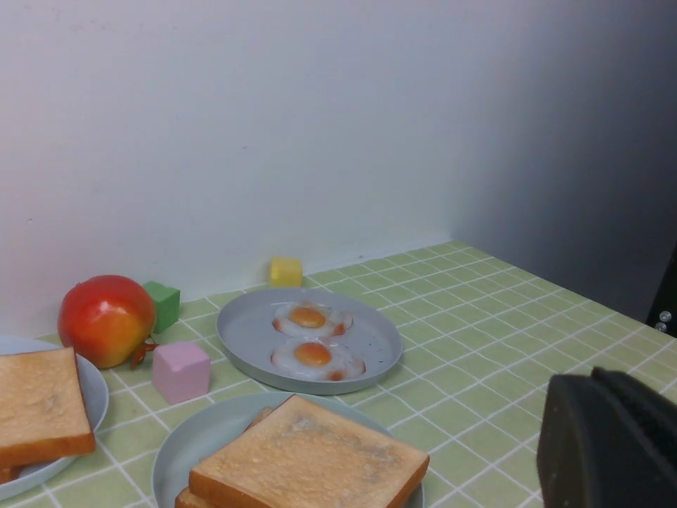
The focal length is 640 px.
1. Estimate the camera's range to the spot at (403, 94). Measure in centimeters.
80 cm
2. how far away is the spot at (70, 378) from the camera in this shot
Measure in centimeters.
49 cm
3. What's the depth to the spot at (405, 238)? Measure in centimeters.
92 cm
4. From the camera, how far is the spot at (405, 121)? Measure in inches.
32 in
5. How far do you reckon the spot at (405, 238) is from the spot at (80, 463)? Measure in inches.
22 in
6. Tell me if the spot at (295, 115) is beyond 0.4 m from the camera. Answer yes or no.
yes
